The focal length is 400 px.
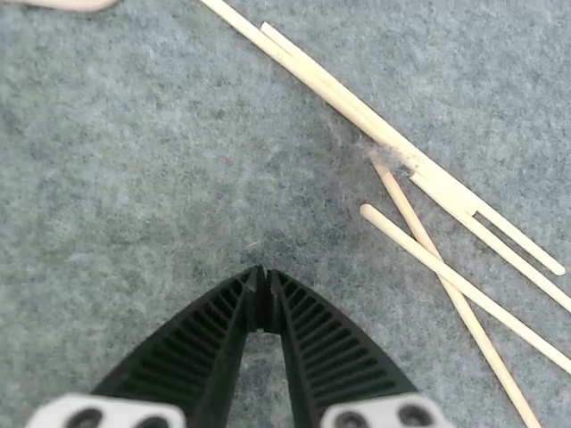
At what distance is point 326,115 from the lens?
0.600 feet

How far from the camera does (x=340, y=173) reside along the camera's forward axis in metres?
0.18

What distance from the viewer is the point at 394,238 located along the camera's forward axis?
18.1 centimetres

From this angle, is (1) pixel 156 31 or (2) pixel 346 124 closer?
(1) pixel 156 31

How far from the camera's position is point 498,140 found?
0.714 feet

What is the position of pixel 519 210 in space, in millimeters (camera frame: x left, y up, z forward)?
(-119, 2, 213)

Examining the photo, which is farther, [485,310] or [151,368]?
[485,310]

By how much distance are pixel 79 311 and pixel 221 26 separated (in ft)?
0.41

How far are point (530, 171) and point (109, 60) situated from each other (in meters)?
0.21

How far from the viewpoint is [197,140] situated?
16.1 cm

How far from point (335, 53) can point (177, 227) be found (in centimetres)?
11.1

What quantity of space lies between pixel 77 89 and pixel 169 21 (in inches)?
1.87

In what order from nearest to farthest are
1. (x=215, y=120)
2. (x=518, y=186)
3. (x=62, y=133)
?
(x=62, y=133), (x=215, y=120), (x=518, y=186)

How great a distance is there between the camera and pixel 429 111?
0.673 ft

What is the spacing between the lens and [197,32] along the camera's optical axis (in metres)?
0.17

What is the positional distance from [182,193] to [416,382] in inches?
4.91

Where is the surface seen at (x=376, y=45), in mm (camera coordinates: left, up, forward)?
(-41, 84, 202)

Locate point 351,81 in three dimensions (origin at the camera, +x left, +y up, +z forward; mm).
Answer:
(-27, 63, 192)

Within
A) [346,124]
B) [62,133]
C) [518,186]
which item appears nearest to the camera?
[62,133]

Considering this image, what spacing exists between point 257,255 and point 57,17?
11.7 centimetres

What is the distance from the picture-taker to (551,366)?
0.652ft

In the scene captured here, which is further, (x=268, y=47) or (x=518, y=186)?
(x=518, y=186)

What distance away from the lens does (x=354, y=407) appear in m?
0.07
